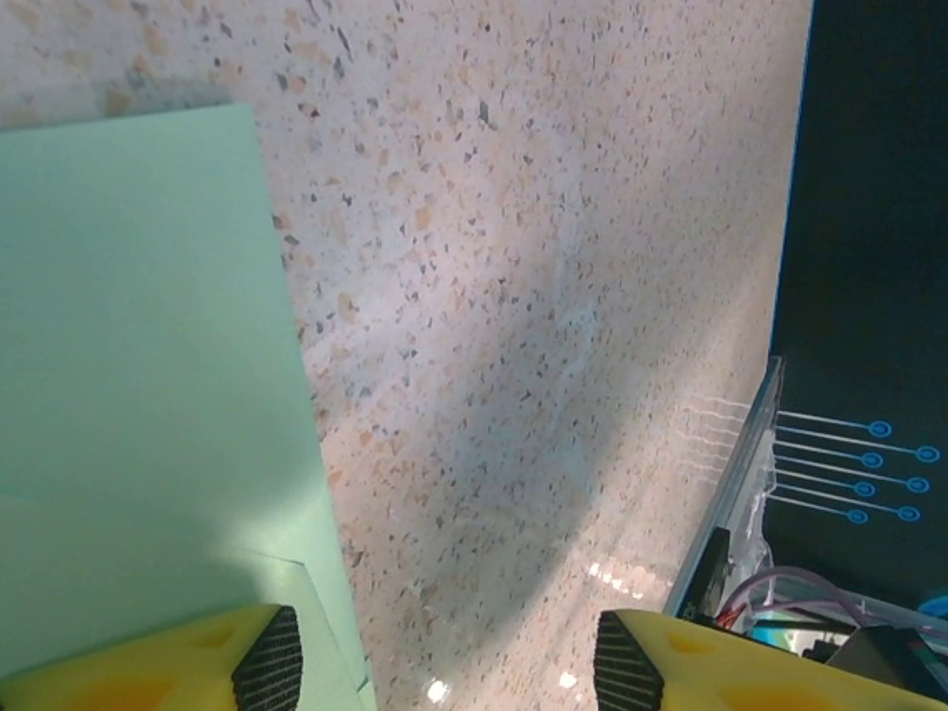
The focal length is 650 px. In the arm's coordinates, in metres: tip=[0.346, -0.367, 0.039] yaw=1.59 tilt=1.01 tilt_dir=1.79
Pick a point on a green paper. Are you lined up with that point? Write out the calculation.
Green paper: pixel (102, 357)
Spot straight below the gripper: (312, 579)
Error right in the image ≈ -0.030 m
Error up in the image ≈ 0.045 m
Image right, in the arm's axes = (cos(yaw), sin(yaw)) = (cos(1.59), sin(1.59)) = (-0.019, 1.000)
Image up, in the arm's axes = (-sin(yaw), cos(yaw)) = (-1.000, -0.019)
Move = error right · image right + error up · image up = -0.030 · (-0.019, 1.000) + 0.045 · (-1.000, -0.019) = (-0.044, -0.031) m
New position = tip + move = (0.346, -0.367) + (-0.044, -0.031) = (0.302, -0.398) m
Length of the move = √((-0.044)² + (-0.031)²) = 0.054 m
Lined up (within 0.02 m)? 0.054 ≥ 0.02, so no
